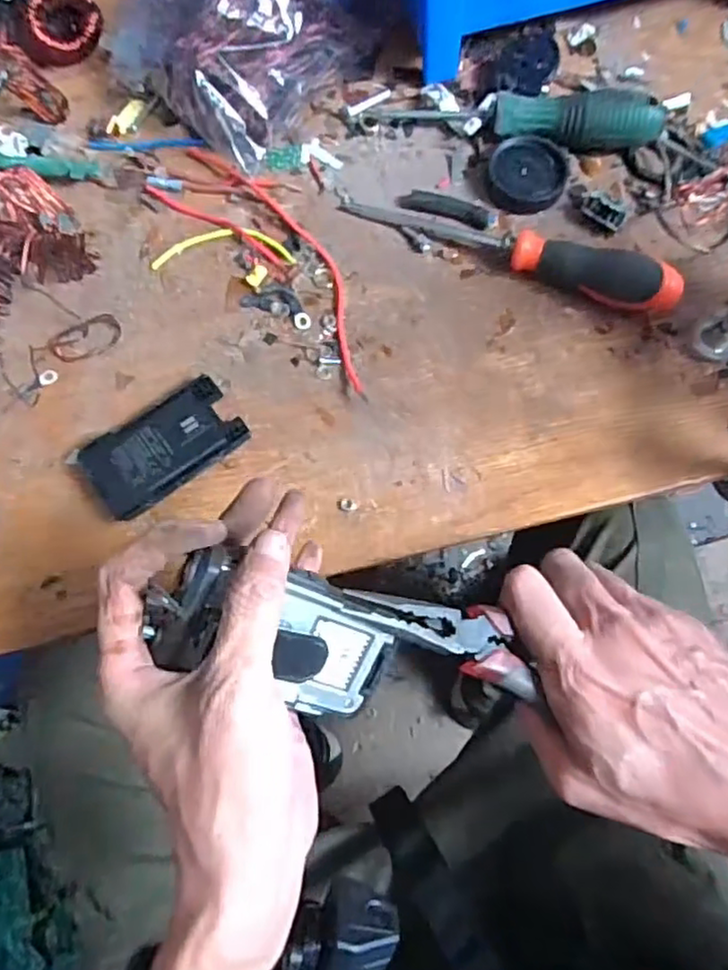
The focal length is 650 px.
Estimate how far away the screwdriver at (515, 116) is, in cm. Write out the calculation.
Edges: (365, 118), (666, 118)
Actual size parallel to the image plane: about 20.0 cm
Size in pixels = 666 - 365 = 301 px
Depth = focal length * actual size / size in pixels = 650 * 20.0 / 301 = 43.2 cm
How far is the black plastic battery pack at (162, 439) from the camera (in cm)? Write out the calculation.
Edges: (87, 487), (222, 394)
Actual size parallel to the image plane: about 9.6 cm
Size in pixels = sqrt((222 - 87)^2 + (487 - 394)^2) = 164 px
Depth = focal length * actual size / size in pixels = 650 * 9.6 / 164 = 38.0 cm
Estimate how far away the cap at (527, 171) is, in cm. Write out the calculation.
Edges: (485, 174), (570, 174)
Actual size parallel to the image plane: about 5.6 cm
Size in pixels = 570 - 485 = 85 px
Depth = focal length * actual size / size in pixels = 650 * 5.6 / 85 = 42.8 cm
